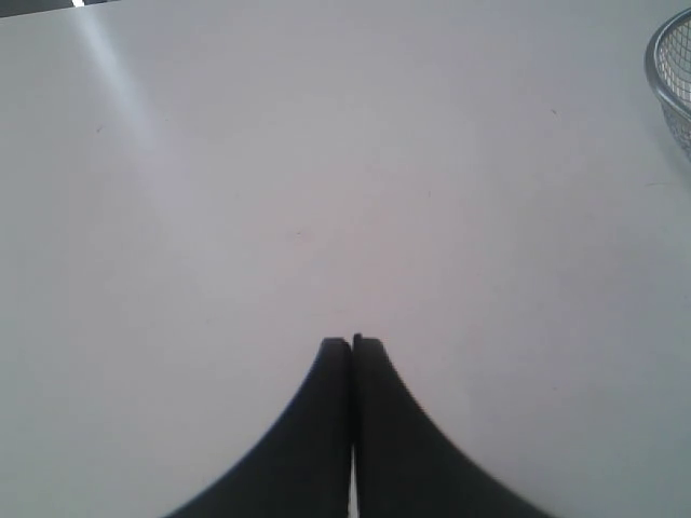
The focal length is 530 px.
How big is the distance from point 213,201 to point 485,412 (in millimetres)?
223

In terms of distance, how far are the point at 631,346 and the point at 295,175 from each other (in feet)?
0.745

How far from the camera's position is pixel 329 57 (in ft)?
1.609

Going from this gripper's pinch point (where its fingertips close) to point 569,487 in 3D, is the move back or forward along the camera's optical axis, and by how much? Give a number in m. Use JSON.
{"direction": "forward", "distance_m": 0.088}

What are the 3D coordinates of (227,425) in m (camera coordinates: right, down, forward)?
(-0.053, 0.087, 0.244)

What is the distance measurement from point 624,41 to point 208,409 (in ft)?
1.374

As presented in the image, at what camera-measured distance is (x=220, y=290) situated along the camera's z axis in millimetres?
303

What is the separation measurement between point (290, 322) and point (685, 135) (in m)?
0.240

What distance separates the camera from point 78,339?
0.292m

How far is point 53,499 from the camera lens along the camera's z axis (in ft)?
0.759

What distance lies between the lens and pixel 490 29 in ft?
1.583

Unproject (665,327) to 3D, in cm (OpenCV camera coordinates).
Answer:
(15.0, 4.3, 25.0)

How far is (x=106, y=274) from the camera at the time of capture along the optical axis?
0.325 metres

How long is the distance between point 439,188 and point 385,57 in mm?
186

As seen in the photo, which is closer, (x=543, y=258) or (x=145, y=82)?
(x=543, y=258)

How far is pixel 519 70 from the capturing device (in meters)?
0.426

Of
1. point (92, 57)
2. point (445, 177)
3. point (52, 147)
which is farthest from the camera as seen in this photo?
point (92, 57)

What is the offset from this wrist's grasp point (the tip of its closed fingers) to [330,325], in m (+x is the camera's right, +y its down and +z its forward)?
(-0.008, 0.015, 0.156)

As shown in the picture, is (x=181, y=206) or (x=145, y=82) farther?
(x=145, y=82)

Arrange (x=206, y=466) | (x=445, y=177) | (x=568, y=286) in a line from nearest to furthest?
1. (x=206, y=466)
2. (x=568, y=286)
3. (x=445, y=177)

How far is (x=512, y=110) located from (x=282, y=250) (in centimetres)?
20.1

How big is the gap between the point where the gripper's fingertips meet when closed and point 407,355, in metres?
0.143

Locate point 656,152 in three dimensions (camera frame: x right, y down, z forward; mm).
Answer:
(197, -52, 337)

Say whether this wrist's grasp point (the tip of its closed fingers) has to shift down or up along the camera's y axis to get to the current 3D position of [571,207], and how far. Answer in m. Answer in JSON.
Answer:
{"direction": "up", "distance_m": 0.048}

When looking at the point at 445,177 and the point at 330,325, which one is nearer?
the point at 330,325

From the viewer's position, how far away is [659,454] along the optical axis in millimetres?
212

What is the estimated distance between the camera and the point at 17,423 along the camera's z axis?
0.852ft
